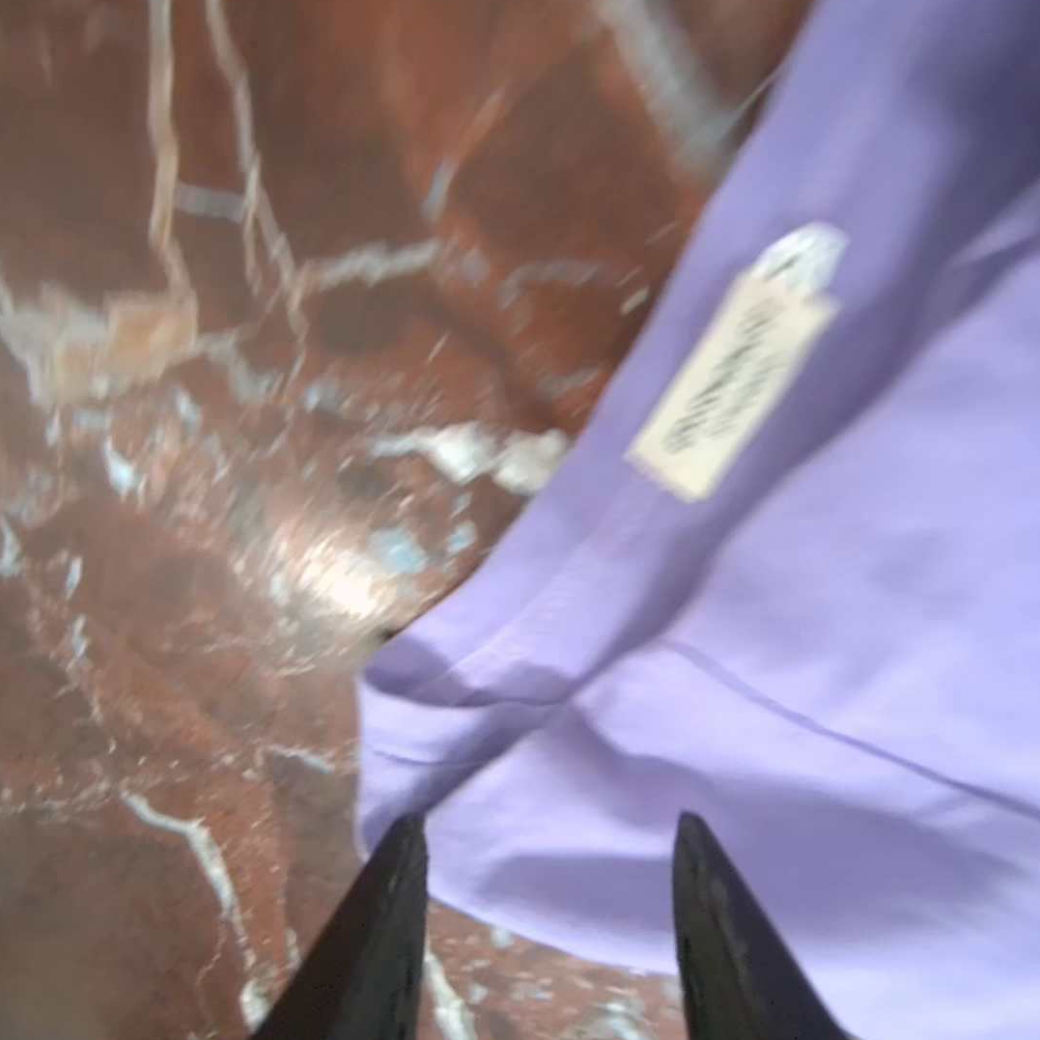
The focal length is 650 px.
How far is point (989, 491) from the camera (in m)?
0.111
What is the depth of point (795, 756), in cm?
13.3
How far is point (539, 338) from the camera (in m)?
0.122
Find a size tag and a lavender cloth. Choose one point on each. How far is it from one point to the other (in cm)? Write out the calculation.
Size tag: at (735, 378), depth ~ 12.2 cm
Lavender cloth: at (1037, 663), depth ~ 11.7 cm
Offset in the image plane ~ 7.2 cm
Depth offset = 12.2 - 11.7 = 0.5 cm
Distance = sqrt(offset in the image plane**2 + depth offset**2) = sqrt(7.2**2 + 0.5**2) = 7.2 cm
